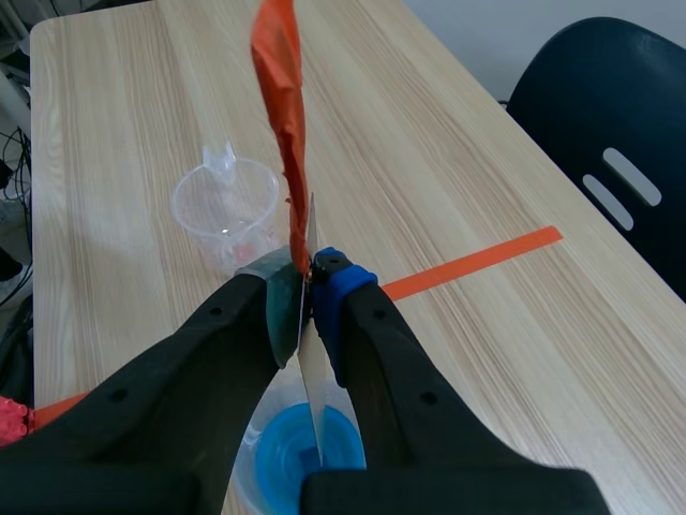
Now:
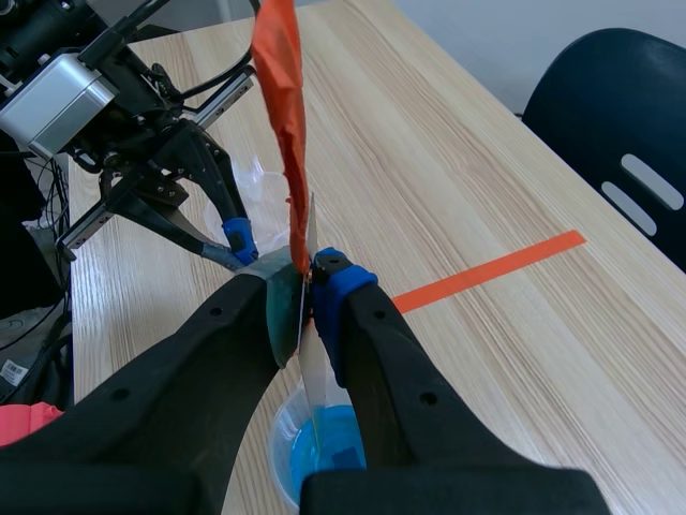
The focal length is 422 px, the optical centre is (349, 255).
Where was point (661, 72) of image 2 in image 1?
[648, 66]
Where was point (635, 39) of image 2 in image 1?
[623, 30]
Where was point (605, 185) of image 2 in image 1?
[585, 177]
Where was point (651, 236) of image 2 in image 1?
[627, 231]
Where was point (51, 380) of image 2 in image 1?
[17, 365]
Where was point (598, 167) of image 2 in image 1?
[580, 160]
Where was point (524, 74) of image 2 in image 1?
[513, 59]
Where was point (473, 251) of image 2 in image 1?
[449, 245]
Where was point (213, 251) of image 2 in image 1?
moved
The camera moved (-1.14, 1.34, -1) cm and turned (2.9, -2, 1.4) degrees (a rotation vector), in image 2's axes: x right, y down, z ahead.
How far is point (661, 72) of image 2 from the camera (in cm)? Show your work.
Match in image 1: (648, 66)
Lens distortion: small
With the camera's turn undone = (648, 66) rotated by (-2.9, 2, -1.4) degrees = (659, 79)
Disparity in y = 79 − 72 = 7 px, too small to triangulate
Depth by eye ≈ 55.6 cm
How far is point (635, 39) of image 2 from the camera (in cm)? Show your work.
Match in image 1: (623, 30)
Lens distortion: small
With the camera's turn undone = (623, 30) rotated by (-2.9, 2, -1.4) degrees = (632, 45)
Disparity in y = 45 − 39 = 6 px, too small to triangulate
Depth by eye ≈ 57.8 cm
